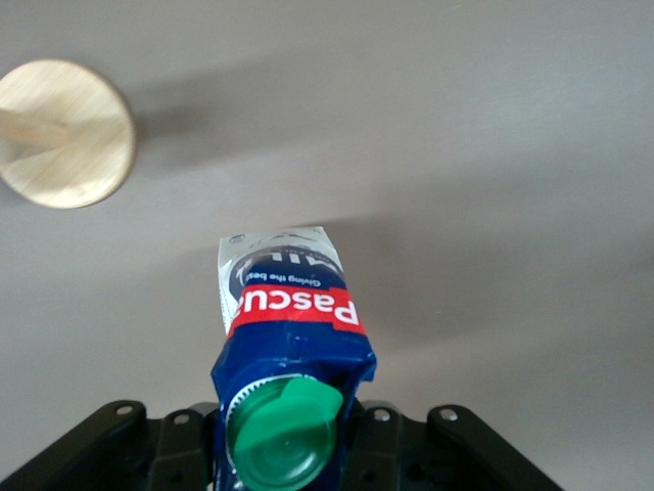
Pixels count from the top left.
Q1. Quick one: depth of the spot at pixel (197, 81), in inches? No need to be exact. Return JSON.
A1. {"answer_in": 14}

Q2. So how far away from us is the milk at (291, 338) in this picture, in inches? No need to be exact. Return JSON.
A2. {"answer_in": 5}

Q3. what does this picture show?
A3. a black gripper is around a blue pascual carton, with a round wooden object off to the side on a plain grey surface.

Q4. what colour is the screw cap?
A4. the cap is green.

Q5. Tell which is farther away: the spot at pixel (523, 429) or the spot at pixel (74, 67). Return JSON.
A5. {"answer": "spot at pixel (523, 429)"}

Q6. Work out how far the spot at pixel (387, 439) is from the camera's viewpoint. Measure in inches. No need to be exact. Return JSON.
A6. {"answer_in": 4}

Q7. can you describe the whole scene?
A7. a blue and white carton with a red pascual label and a green cap sits between the black fingers of a gripper, with its text upside down. near the top left there's a round piece of pale wood with a wooden rod coming off it, partly cut off by the edge. the background is a plain grey surface with soft shadows.

